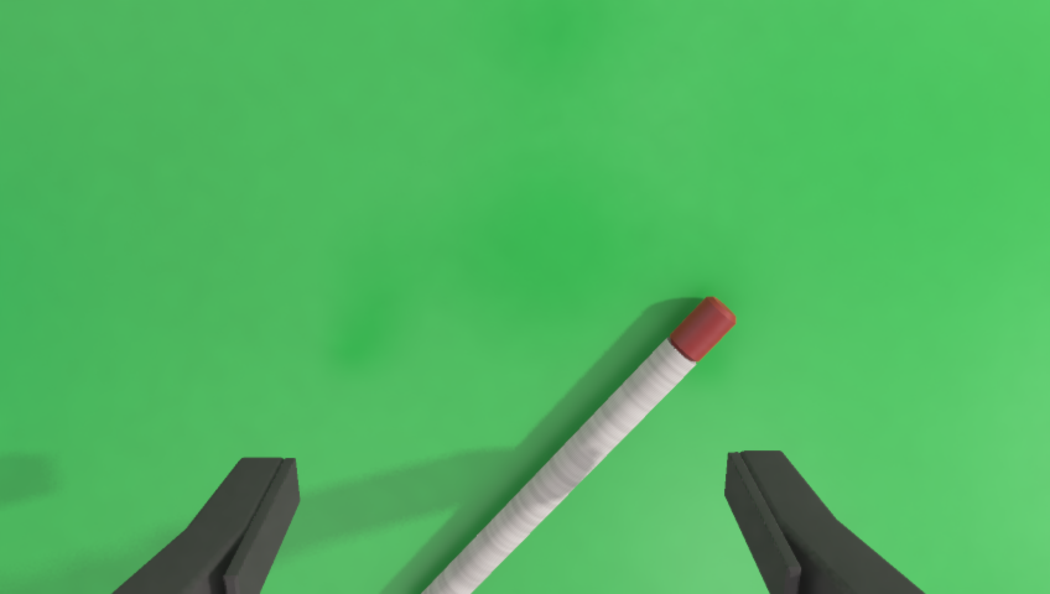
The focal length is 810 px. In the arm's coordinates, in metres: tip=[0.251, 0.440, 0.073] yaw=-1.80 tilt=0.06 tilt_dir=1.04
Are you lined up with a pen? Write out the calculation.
Pen: pixel (587, 447)
Where the gripper would land: (519, 410)
Offset right in the image: about 0.016 m
Offset up in the image: about -0.006 m
Image right, in the arm's axes = (cos(yaw), sin(yaw)) = (cos(-1.80), sin(-1.80)) = (-0.227, -0.974)
Image up, in the arm's axes = (-sin(yaw), cos(yaw)) = (0.974, -0.227)
Move = offset right * image right + offset up * image up = 0.016 * (-0.227, -0.974) + (-0.006) * (0.974, -0.227) = (-0.009, -0.014) m
Target = tip + move = (0.251, 0.440) + (-0.009, -0.014) = (0.242, 0.426) m
Length of the move = sqrt((-0.009)^2 + (-0.014)^2) = 0.017 m
Lined up (within 0.02 m)? 0.017 < 0.02, so yes
